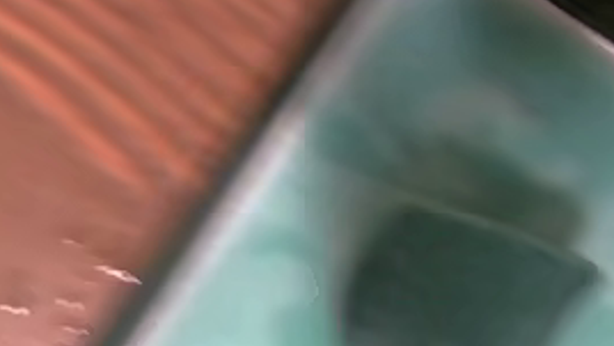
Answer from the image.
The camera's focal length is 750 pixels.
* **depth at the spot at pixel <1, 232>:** 22 cm
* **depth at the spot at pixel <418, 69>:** 23 cm
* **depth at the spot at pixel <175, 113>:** 23 cm
